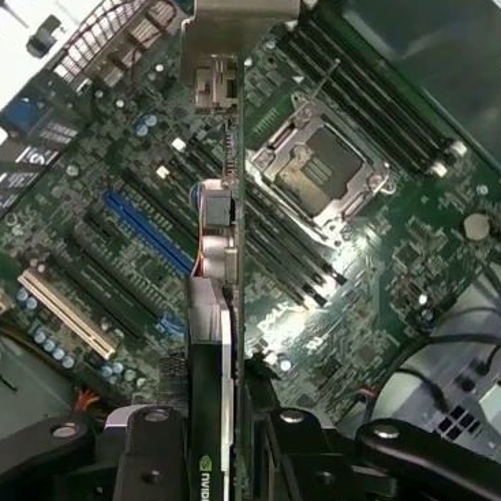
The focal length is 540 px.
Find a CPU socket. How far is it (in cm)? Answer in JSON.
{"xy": [313, 165], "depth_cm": 38.6}
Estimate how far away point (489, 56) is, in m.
0.292
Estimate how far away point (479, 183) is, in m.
0.393
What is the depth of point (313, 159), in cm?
38.6
